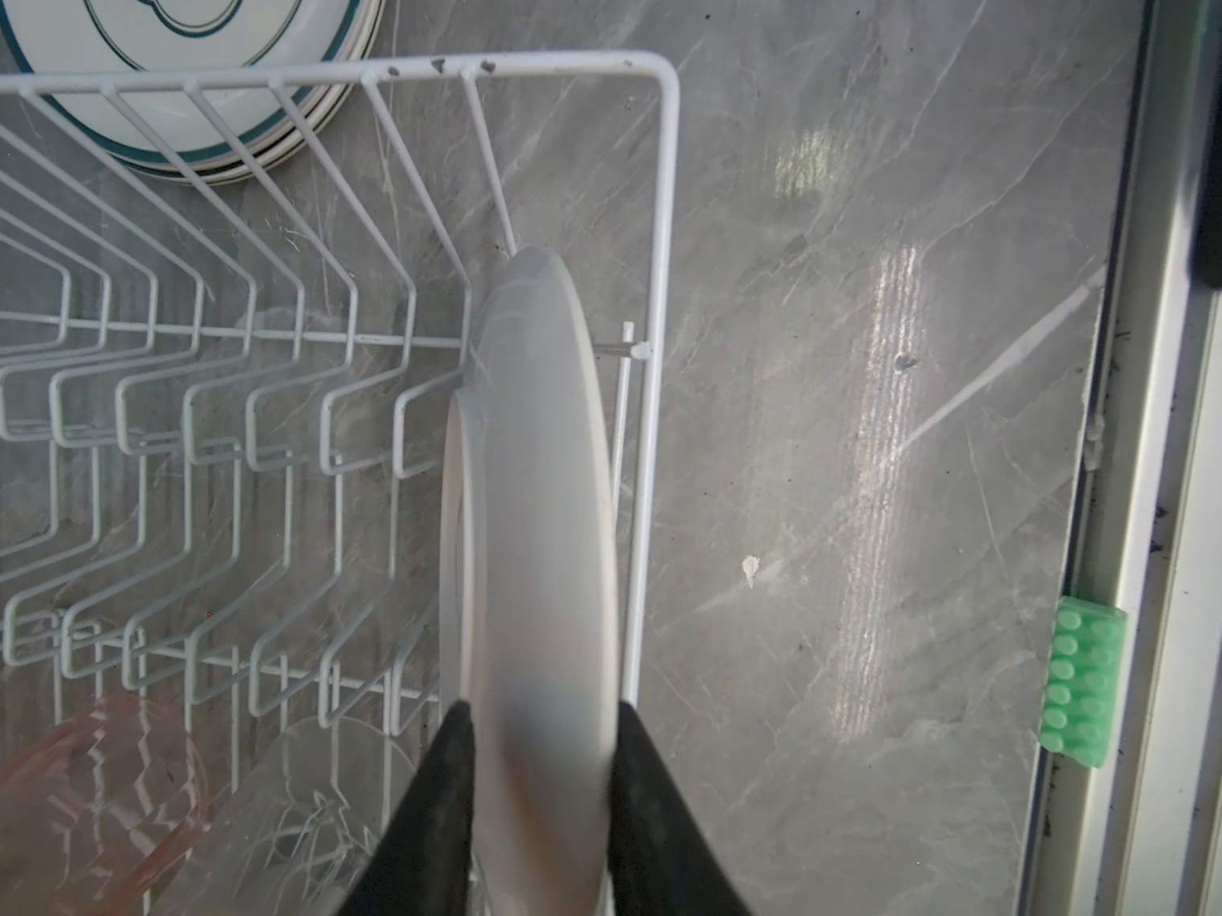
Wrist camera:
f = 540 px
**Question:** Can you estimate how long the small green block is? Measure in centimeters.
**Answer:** 6.0

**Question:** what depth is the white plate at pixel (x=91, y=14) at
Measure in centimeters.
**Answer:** 24.0

